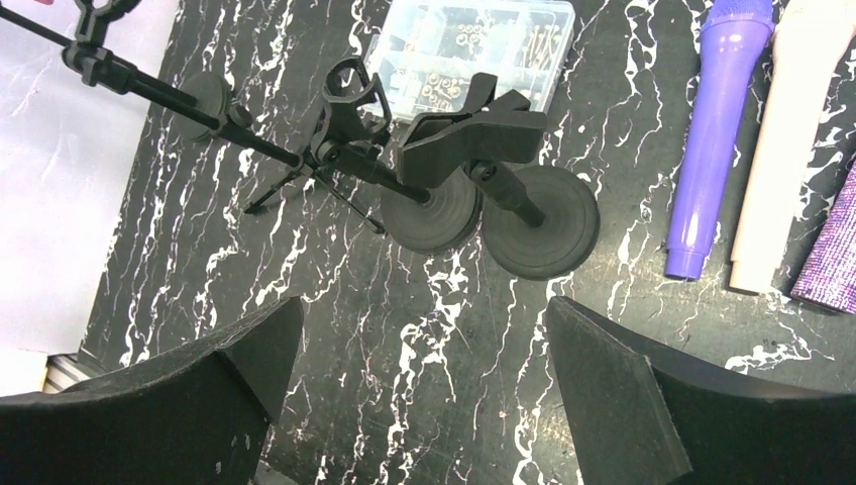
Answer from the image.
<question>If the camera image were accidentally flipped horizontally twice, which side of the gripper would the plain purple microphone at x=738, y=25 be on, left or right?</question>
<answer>right</answer>
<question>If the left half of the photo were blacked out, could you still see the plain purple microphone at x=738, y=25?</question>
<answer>yes</answer>
